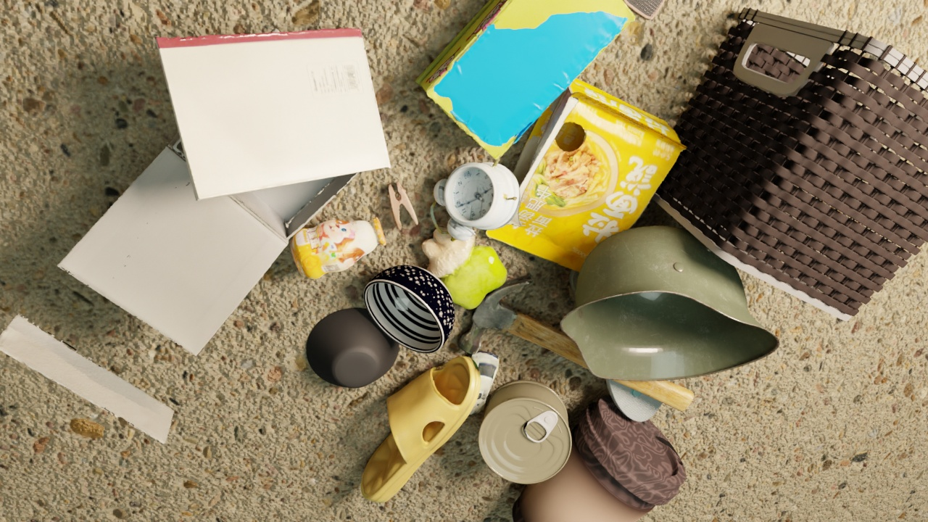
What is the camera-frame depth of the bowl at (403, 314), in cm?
83.7
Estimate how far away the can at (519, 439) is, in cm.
94.6
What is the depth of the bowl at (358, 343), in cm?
87.3
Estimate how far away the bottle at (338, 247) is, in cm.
79.7
